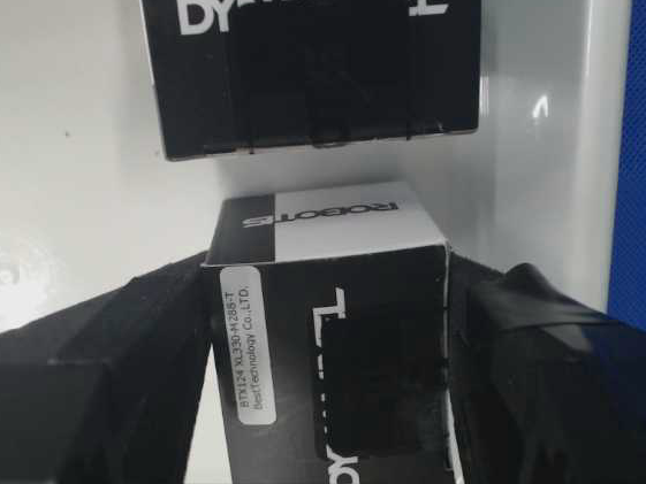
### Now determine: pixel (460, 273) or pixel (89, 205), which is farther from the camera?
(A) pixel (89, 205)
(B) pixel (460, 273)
(A)

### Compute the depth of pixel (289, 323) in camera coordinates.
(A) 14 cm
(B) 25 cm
(A)

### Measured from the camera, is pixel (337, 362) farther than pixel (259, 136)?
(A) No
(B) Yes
(B)

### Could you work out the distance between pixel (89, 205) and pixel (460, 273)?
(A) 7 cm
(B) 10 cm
(B)

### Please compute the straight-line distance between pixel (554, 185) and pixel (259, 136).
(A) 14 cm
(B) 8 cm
(B)

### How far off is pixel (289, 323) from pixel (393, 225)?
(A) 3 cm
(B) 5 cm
(A)

